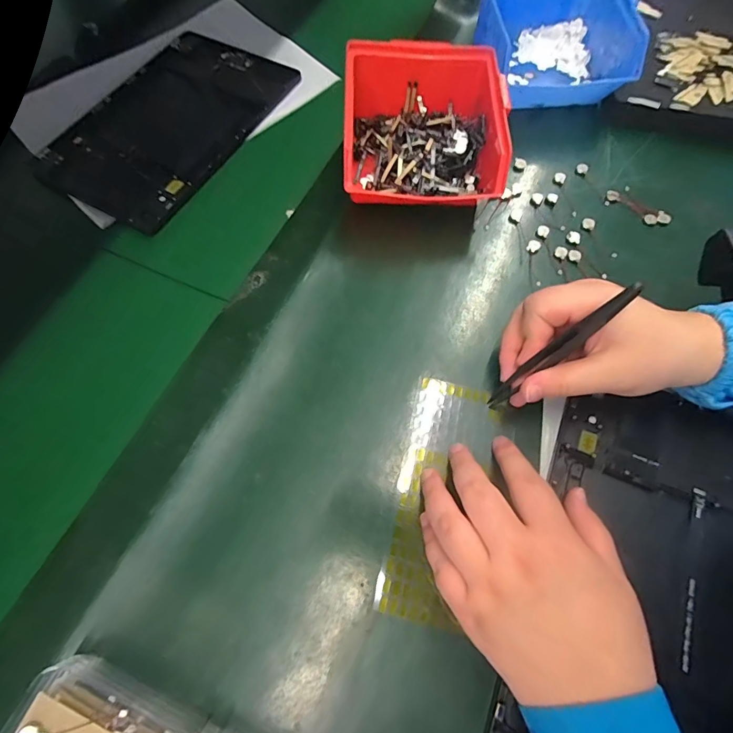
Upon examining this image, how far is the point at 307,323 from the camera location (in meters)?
0.309

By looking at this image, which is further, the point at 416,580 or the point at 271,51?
the point at 271,51

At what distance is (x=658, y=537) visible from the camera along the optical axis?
0.822ft

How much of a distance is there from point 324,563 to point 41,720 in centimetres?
14.3

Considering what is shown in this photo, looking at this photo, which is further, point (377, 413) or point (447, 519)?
point (377, 413)

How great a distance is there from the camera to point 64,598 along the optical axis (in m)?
0.237

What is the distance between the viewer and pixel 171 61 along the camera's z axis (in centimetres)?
42.9

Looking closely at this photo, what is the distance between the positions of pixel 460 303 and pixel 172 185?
27.6 cm

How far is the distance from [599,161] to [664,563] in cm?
32.8

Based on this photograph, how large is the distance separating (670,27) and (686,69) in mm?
71

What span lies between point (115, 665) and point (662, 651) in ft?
0.989

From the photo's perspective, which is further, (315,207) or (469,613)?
(315,207)

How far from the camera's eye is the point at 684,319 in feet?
0.803

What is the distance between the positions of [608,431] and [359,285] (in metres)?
0.204

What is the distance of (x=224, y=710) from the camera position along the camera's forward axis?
0.725ft

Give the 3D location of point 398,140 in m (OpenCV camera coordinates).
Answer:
(0.027, -0.192, 0.351)

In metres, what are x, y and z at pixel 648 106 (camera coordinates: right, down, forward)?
(0.253, -0.234, 0.371)

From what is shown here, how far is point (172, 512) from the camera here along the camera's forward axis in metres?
0.255

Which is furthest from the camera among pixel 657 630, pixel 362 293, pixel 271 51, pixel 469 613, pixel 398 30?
pixel 398 30

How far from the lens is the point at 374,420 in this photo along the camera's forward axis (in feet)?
0.933

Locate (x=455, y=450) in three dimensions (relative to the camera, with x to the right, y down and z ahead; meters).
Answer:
(0.057, 0.055, 0.267)

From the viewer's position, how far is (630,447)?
0.883ft

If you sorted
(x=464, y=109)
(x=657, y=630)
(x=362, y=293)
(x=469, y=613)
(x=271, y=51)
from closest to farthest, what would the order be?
(x=469, y=613), (x=657, y=630), (x=362, y=293), (x=464, y=109), (x=271, y=51)
